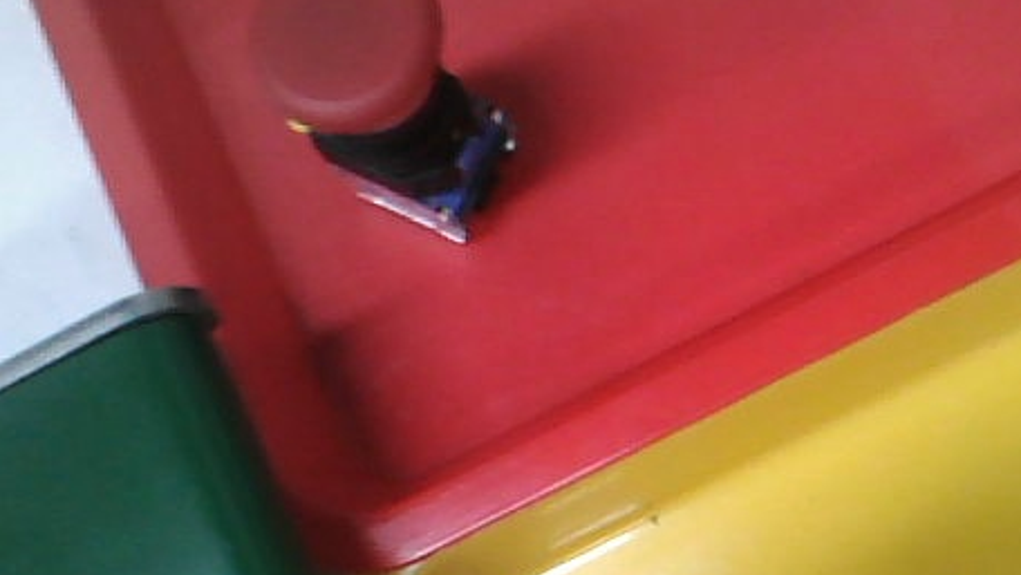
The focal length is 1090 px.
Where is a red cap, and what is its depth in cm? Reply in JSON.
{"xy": [345, 39], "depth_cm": 22.4}
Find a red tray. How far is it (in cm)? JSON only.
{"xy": [755, 117], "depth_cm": 29.3}
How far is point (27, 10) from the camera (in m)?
0.330
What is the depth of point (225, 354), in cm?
25.9
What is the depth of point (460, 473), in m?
0.259
